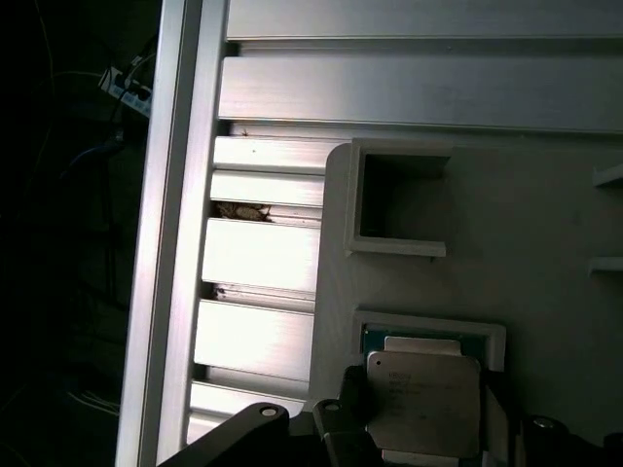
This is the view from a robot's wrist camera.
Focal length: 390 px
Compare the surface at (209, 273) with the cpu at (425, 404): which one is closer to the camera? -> The cpu at (425, 404) sits closer.
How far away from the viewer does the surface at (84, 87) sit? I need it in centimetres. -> It's about 98.1 centimetres away.
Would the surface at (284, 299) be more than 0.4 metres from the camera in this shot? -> no
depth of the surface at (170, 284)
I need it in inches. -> About 7.3 inches from the camera.
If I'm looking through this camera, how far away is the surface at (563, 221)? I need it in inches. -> Estimated at 5.7 inches.
